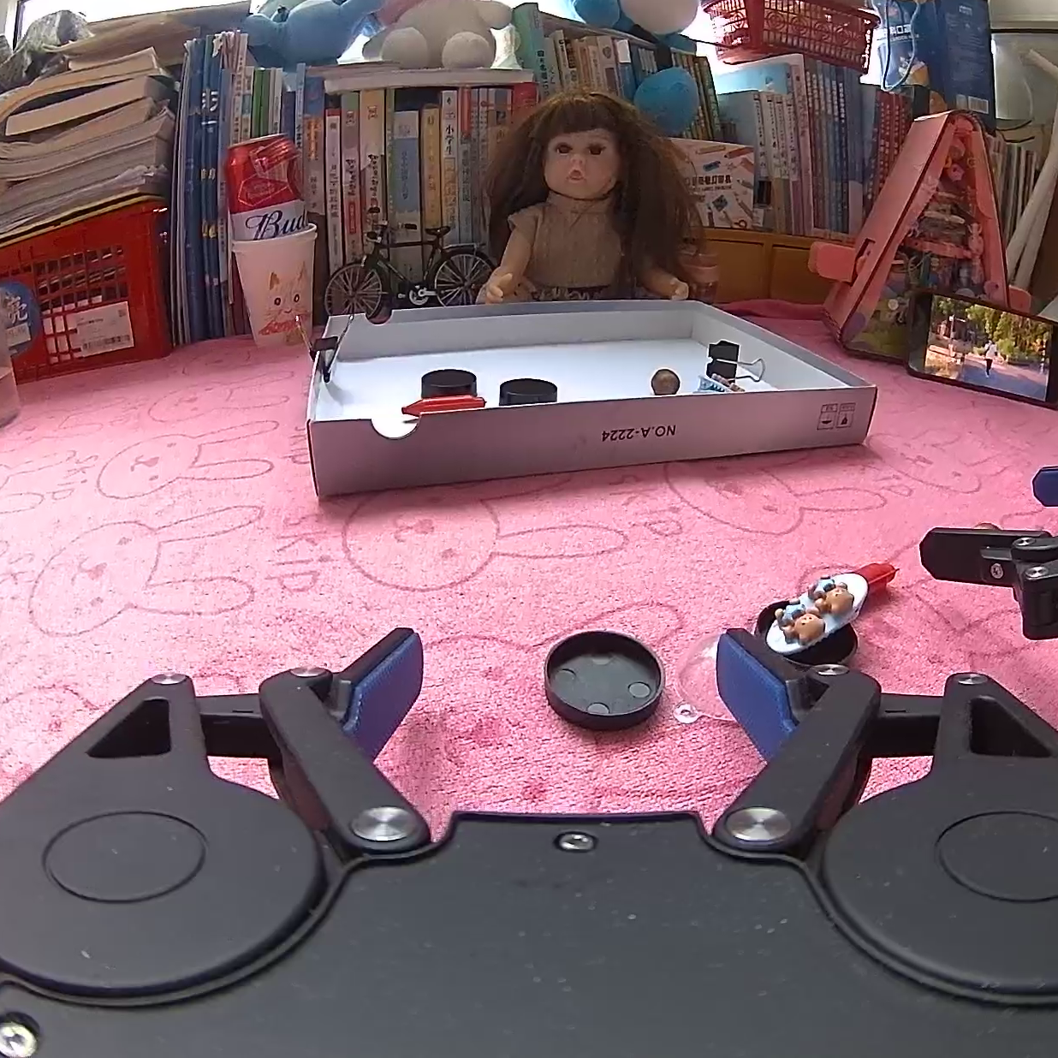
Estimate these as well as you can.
Input: Is the breadth of the black cap at (605,680) smaller than 0.7 inches? (Y/N)
Output: N
Input: Please compare the red crate at (757,20) and the black cap at (605,680) and say which is nearer to the camera. Reply in plain English.
Output: The black cap.
Input: At what distance from the camera does the doll at (591,205) appear (inches)? Roughly is fine. Reply in plain English.
Output: Close to 21 inches.
